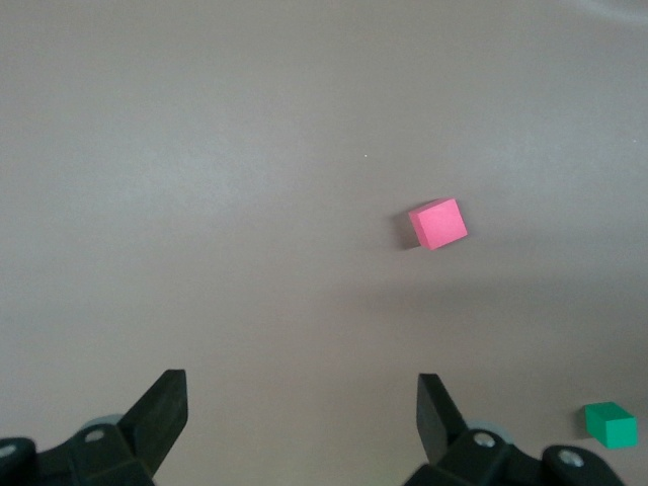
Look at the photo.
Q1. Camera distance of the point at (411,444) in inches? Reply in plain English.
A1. The point at (411,444) sits about 26.9in away.

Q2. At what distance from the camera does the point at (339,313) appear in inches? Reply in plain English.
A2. About 25.7in from the camera.

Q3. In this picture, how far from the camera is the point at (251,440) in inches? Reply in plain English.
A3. Maybe 26.8in.

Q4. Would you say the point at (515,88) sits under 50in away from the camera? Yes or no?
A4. yes

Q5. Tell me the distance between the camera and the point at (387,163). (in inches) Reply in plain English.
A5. Close to 24.6in.

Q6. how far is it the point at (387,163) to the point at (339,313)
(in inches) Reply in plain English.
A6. Best guess: 10.1in.

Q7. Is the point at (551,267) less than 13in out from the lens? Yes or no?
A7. no

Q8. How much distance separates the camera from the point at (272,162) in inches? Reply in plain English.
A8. Around 24.5in.

